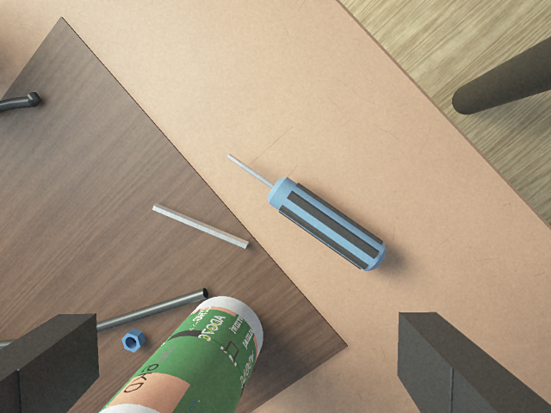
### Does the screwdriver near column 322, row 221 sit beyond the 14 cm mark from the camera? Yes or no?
yes

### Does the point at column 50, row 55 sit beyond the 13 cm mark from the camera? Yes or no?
yes

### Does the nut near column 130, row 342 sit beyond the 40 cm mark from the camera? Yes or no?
no

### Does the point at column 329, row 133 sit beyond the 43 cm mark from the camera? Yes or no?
no

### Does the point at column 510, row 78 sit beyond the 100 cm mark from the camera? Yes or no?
no

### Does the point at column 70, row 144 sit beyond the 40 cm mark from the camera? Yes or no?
no

